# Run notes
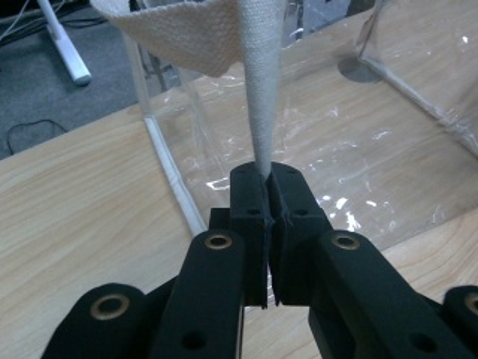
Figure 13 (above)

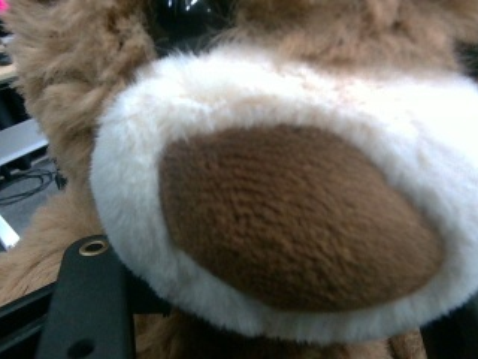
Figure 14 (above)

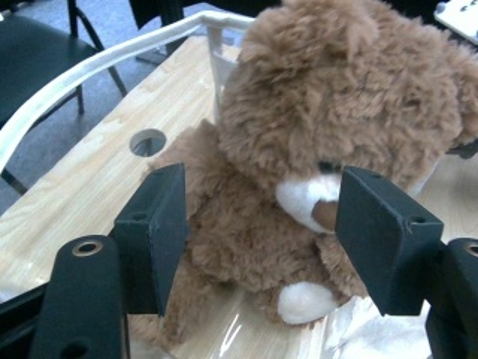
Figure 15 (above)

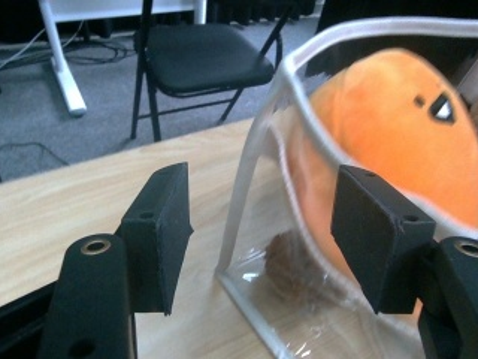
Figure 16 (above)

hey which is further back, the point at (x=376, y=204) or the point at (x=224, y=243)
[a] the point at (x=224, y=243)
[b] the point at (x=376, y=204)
[a] the point at (x=224, y=243)
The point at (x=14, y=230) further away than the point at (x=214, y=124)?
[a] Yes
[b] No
[b] No
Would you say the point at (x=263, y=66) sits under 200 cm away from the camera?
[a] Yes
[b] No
[a] Yes
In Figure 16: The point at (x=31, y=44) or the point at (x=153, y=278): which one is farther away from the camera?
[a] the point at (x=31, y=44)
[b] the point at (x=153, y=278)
[a] the point at (x=31, y=44)
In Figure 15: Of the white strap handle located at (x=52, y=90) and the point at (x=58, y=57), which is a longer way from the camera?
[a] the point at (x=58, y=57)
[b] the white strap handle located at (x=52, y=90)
[a] the point at (x=58, y=57)
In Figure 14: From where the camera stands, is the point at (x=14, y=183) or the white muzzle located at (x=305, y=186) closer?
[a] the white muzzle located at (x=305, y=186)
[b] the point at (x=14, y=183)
[a] the white muzzle located at (x=305, y=186)
